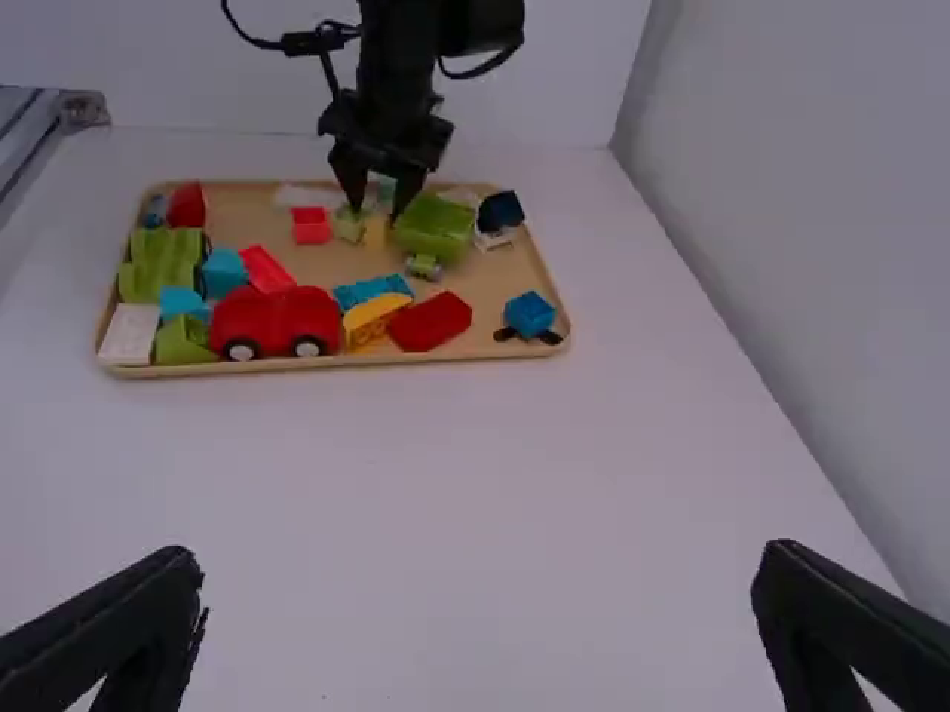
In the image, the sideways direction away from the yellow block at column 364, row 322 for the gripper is right.
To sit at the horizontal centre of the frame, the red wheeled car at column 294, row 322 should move right.
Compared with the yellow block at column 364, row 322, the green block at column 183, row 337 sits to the left in the photo.
